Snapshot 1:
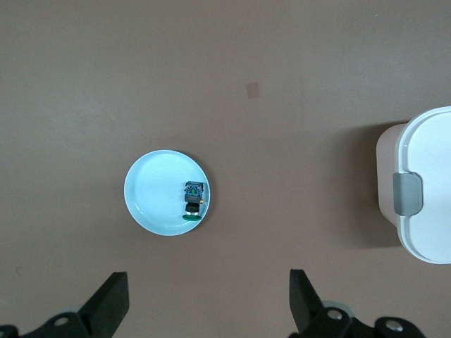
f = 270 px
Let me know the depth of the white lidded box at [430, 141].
38.4 cm

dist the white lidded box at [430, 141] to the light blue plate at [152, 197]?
50.8 cm

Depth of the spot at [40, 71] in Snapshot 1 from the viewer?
57.2 cm

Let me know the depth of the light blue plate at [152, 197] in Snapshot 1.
59.3 cm

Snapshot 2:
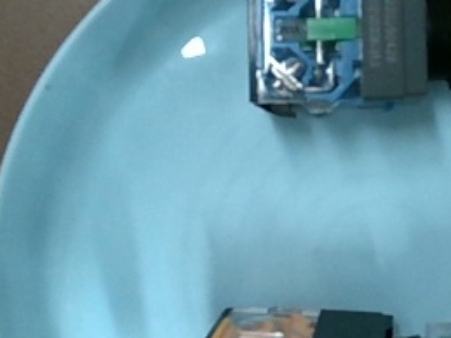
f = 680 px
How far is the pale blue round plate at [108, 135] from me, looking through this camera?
17.8 cm

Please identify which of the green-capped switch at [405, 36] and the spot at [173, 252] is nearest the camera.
the green-capped switch at [405, 36]

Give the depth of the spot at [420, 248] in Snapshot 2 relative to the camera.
17.5 cm

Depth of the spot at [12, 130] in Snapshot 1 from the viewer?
59.8 cm

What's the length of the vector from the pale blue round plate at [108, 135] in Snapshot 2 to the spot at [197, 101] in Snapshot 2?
2.3 cm

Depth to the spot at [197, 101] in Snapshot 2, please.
17.7 cm

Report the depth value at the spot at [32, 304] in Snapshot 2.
17.7 cm

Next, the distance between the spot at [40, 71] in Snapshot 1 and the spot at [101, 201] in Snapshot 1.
30.3 cm

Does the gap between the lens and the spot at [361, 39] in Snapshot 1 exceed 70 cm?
no

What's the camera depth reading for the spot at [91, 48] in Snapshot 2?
16.6 cm

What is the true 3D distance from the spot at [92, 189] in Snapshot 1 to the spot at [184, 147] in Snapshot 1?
23.0 cm

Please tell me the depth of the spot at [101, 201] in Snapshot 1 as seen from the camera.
60.6 cm

